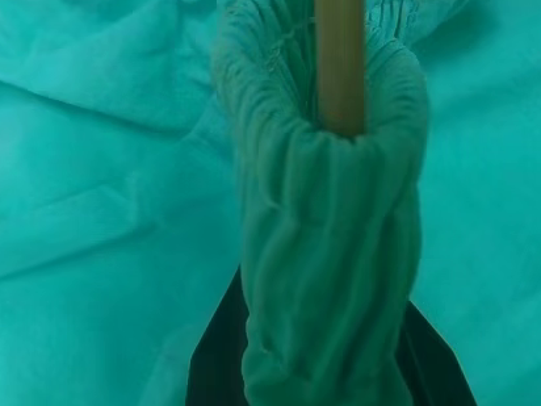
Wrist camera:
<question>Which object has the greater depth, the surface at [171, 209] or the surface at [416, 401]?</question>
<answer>The surface at [171, 209].</answer>
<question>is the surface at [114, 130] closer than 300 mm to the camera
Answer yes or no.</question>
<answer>Yes.</answer>
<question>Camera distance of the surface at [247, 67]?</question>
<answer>67 mm.</answer>
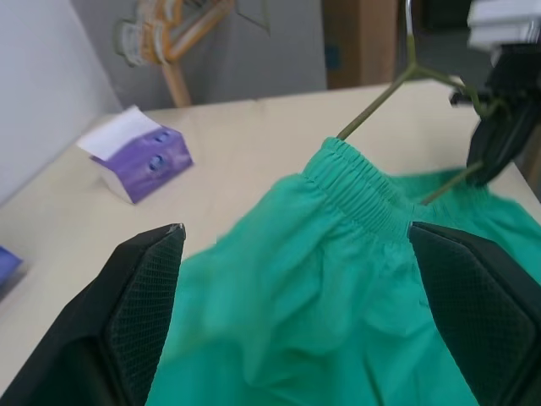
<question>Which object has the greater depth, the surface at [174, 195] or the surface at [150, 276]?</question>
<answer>The surface at [174, 195].</answer>
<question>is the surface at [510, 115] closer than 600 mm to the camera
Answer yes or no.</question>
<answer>Yes.</answer>
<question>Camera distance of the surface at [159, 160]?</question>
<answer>493 mm.</answer>
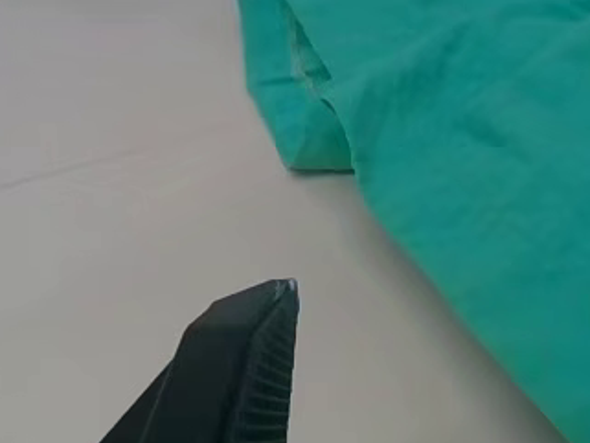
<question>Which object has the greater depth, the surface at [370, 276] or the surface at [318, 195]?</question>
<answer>The surface at [318, 195].</answer>
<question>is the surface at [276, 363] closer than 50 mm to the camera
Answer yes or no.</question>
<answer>No.</answer>
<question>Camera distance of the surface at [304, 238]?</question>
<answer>228 mm.</answer>
